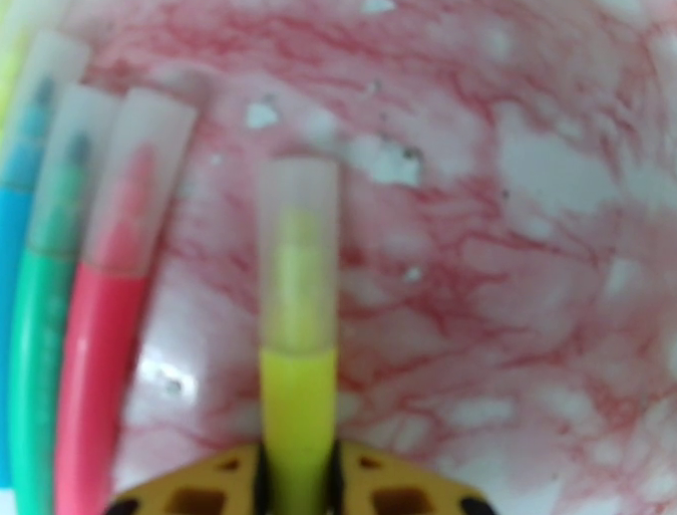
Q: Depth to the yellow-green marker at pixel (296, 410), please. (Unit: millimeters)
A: ~76 millimeters
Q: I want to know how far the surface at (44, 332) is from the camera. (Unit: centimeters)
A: ~7.3 centimeters
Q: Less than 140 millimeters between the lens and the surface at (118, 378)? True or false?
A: true
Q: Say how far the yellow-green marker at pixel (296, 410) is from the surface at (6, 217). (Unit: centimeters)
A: ~7.5 centimeters
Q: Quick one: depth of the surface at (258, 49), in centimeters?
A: ~8.0 centimeters
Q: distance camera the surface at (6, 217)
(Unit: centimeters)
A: ~6.9 centimeters
